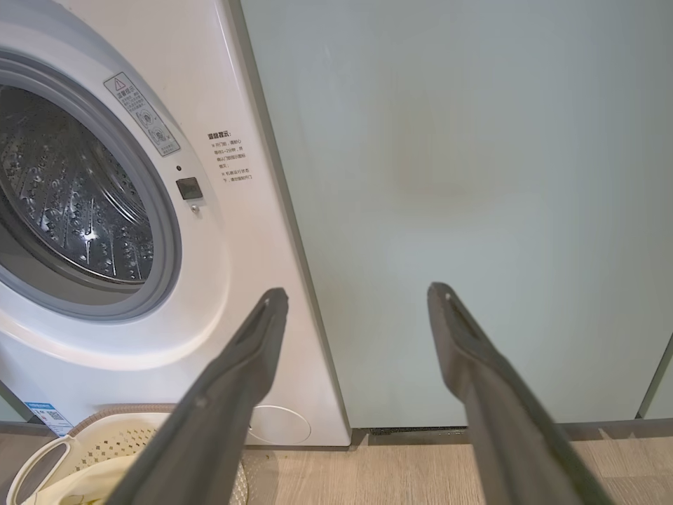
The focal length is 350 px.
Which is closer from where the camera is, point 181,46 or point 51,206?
point 181,46

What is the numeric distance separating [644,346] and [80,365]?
77.8cm

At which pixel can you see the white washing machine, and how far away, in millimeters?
(240, 294), 411 millimeters

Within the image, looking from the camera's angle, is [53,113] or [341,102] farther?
[53,113]

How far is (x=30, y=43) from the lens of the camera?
30.9 cm

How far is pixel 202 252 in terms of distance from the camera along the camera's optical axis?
40.8 centimetres

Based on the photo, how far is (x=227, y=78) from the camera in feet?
0.944

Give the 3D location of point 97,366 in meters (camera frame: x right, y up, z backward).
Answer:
(-0.359, -0.172, -0.527)

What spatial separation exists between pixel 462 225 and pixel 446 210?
0.024 metres

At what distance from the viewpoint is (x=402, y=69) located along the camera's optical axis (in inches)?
10.60

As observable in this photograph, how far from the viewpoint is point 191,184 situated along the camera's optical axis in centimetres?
36.2

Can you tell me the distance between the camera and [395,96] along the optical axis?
11.02 inches

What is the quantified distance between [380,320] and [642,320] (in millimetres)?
304

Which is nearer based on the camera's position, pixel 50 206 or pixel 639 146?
pixel 639 146

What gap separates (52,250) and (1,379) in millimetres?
281

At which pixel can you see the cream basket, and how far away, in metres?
(79, 439), 0.544 metres

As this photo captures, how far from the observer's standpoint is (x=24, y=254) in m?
0.496

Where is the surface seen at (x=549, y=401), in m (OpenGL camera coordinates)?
(0.293, -0.206, -0.448)

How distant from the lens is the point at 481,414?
0.228 feet
